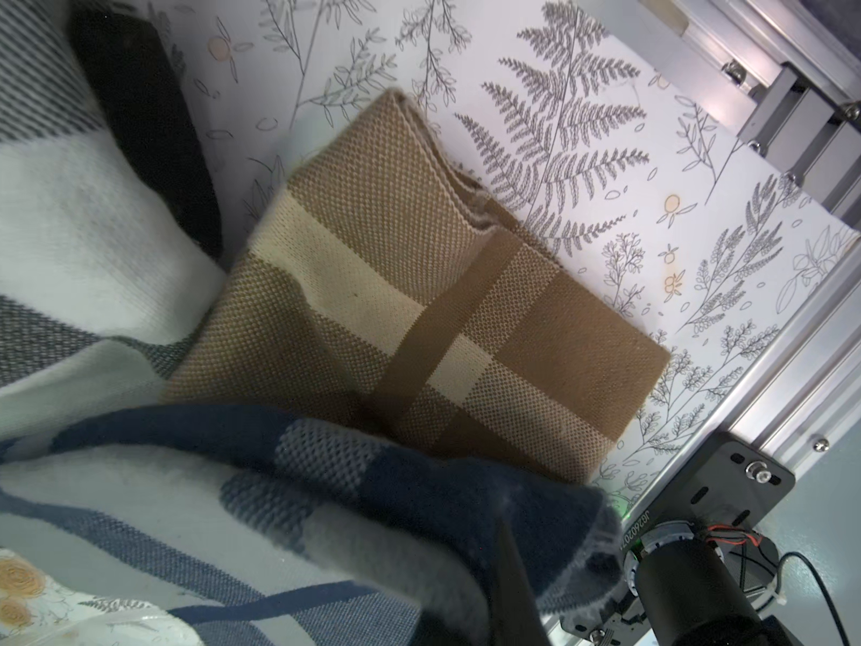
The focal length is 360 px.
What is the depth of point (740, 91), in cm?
19.0
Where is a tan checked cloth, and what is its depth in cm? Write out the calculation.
Pixel: (393, 321)
Edges: (256, 229), (600, 459)
Size in pixels = sqrt((600 - 256)^2 + (459 - 229)^2) = 414 px
Actual size: about 21.0 cm
Distance = focal length * actual size / size in pixels = 360 * 21.0 / 414 = 18.3 cm
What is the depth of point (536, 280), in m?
0.201
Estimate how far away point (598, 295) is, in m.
0.217
